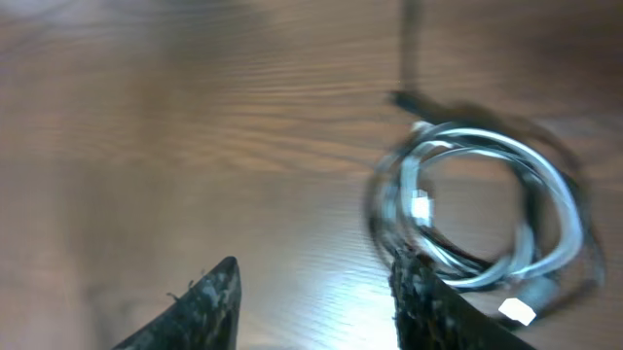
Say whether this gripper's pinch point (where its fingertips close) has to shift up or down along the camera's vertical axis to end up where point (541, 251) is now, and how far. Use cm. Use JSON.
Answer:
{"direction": "down", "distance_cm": 2.3}

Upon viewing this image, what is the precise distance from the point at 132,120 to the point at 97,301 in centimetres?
30.0

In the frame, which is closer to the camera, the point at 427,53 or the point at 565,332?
the point at 565,332

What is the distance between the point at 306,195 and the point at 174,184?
0.20 m

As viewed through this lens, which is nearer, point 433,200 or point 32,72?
point 433,200

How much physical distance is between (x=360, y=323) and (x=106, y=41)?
0.58m

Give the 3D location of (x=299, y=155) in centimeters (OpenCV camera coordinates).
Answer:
(-1.0, -2.0, 33.5)

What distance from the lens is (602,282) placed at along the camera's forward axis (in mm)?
216

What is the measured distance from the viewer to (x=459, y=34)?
26.4cm

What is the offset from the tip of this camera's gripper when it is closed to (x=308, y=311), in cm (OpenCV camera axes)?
(0.0, 10.7, 22.8)

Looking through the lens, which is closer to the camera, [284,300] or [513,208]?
[513,208]

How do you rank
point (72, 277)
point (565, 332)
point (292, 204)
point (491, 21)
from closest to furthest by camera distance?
point (565, 332) < point (491, 21) < point (292, 204) < point (72, 277)

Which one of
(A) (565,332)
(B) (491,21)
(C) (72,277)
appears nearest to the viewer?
(A) (565,332)

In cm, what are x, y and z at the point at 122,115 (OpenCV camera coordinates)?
(-29.3, -9.2, 49.2)

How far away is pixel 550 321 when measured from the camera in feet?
0.75

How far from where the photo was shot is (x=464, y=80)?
261mm

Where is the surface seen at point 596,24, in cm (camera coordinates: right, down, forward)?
(20.4, -10.6, 22.2)

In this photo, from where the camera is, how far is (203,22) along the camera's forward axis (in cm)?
41.3

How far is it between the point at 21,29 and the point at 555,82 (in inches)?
37.59

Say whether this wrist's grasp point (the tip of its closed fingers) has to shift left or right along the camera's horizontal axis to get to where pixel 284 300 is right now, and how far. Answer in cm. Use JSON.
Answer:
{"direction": "left", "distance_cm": 2.5}

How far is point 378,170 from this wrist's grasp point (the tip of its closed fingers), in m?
0.21

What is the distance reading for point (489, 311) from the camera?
247 mm

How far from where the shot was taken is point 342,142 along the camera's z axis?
312 mm

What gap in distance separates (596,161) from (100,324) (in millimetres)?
652

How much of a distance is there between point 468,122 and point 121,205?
48.5cm

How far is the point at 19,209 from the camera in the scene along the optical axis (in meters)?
0.65

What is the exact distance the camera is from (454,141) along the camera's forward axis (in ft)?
0.86
